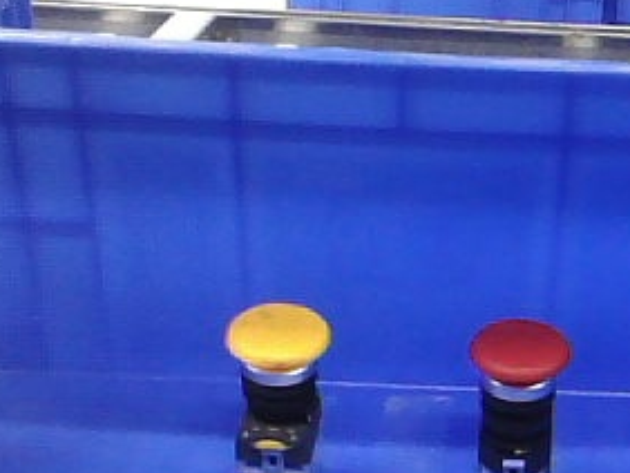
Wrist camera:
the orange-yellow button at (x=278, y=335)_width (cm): 3.8
